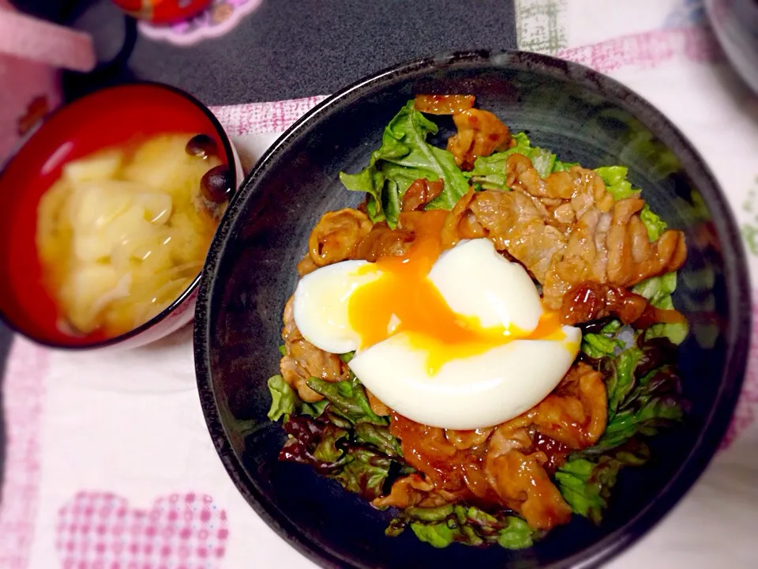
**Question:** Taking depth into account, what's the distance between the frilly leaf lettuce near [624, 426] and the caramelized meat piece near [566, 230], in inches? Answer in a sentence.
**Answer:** As the crow flies, the frilly leaf lettuce near [624, 426] to the caramelized meat piece near [566, 230] is 2.3 in.

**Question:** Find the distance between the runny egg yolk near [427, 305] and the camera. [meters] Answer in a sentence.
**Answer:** The runny egg yolk near [427, 305] lies at roughly 0.243 m from the camera.

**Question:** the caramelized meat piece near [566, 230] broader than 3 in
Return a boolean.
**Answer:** False

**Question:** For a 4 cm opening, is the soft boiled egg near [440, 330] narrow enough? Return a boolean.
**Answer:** False

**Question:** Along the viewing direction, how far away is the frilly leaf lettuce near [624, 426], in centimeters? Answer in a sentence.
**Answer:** The frilly leaf lettuce near [624, 426] has a depth from the camera of 23.3 cm.

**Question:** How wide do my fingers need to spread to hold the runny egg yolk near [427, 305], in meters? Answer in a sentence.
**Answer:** From the image, the width of the runny egg yolk near [427, 305] is estimated at 0.041 m.

